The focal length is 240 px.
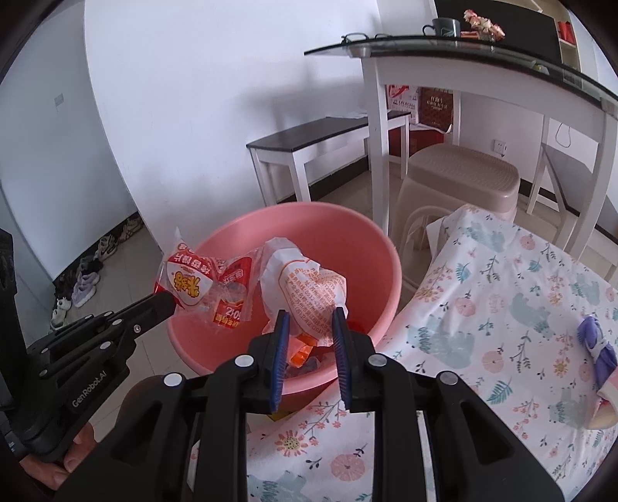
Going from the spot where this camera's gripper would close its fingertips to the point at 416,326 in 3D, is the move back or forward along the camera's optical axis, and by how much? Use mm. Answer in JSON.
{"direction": "forward", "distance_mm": 47}

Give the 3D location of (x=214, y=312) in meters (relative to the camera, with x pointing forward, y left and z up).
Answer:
(0.137, 0.059, -0.036)

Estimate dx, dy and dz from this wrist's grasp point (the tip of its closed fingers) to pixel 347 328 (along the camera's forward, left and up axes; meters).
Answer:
(-0.026, -0.016, 0.003)

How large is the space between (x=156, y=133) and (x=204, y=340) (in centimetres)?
81.5

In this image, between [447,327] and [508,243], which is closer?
[447,327]

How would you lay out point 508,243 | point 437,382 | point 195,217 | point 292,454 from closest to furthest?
point 437,382, point 292,454, point 508,243, point 195,217

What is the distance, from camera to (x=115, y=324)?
10.0cm

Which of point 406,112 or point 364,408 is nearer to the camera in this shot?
point 364,408

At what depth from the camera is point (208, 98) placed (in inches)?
28.14

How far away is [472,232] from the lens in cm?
24.6

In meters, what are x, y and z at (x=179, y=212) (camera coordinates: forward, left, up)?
(0.845, 0.525, 0.170)

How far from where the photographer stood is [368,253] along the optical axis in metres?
0.239

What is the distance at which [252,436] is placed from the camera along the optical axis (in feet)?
0.465

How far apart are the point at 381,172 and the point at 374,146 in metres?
0.080

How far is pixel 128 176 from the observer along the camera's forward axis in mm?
644

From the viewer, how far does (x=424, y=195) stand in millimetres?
475

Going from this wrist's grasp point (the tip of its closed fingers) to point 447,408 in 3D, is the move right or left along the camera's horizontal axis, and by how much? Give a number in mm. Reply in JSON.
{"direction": "right", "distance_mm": 39}

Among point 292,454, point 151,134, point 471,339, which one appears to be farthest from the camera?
point 151,134

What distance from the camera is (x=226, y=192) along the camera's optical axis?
957 millimetres

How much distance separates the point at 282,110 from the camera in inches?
38.06

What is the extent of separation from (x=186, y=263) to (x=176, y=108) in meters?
0.848

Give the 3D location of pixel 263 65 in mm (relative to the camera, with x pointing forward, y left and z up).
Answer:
(782, 201, 827)

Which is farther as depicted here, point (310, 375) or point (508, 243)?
point (508, 243)

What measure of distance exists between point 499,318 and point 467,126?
1.667 meters

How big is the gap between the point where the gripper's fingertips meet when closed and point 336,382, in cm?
6.5

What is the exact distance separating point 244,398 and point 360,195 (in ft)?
4.620

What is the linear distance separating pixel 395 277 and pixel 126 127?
92.8 centimetres
